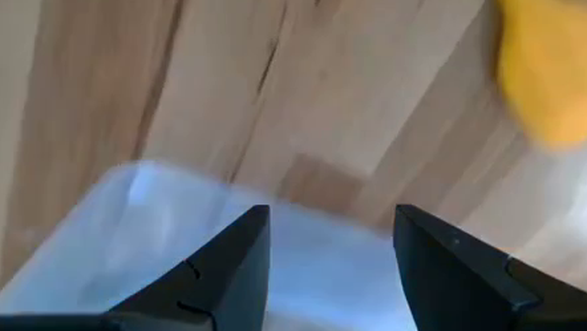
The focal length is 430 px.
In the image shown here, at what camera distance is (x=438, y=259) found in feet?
0.26

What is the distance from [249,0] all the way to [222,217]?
9.2 cm

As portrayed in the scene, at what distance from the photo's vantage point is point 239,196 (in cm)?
18.2

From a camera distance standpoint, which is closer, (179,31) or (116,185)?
(179,31)

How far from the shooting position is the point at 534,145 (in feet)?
0.57

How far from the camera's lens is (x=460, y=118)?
167 mm

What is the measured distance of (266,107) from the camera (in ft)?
0.53

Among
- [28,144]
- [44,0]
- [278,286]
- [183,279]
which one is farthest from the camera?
[278,286]

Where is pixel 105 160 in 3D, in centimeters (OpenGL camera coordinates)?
(-7.4, 0.2, -17.0)

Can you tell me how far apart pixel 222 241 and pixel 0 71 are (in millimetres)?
121

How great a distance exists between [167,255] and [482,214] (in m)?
0.14

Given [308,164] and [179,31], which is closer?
[179,31]

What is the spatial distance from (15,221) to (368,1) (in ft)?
0.56

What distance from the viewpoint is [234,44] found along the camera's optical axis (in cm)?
14.7

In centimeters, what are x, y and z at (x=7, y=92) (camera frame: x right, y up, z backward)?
(-10.3, 2.6, -15.2)

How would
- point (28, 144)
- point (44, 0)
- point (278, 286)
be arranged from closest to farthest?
point (44, 0) < point (28, 144) < point (278, 286)

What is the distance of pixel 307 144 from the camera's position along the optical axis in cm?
17.0

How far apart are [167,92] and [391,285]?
133 millimetres

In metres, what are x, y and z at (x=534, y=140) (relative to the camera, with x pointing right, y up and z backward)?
(0.099, 0.010, -0.174)

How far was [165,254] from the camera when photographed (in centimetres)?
19.7

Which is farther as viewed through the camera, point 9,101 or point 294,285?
point 294,285

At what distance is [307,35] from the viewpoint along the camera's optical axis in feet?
0.48

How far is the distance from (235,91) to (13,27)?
76mm
